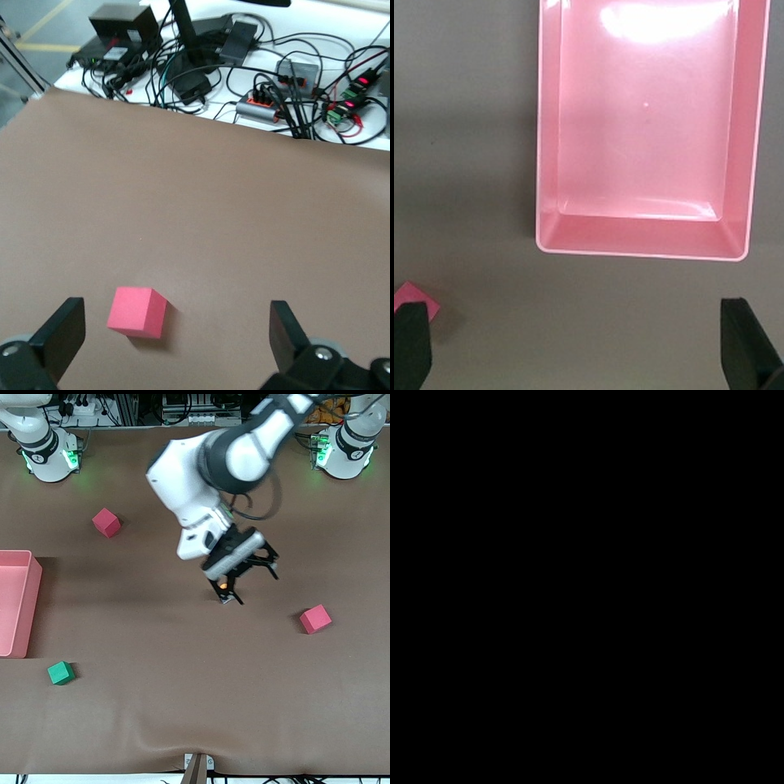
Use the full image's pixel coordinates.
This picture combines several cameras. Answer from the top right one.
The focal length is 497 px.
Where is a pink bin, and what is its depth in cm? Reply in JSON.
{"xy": [754, 111], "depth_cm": 53.9}
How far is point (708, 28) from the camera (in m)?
0.611
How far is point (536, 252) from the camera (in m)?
0.671
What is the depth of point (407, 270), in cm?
68.4
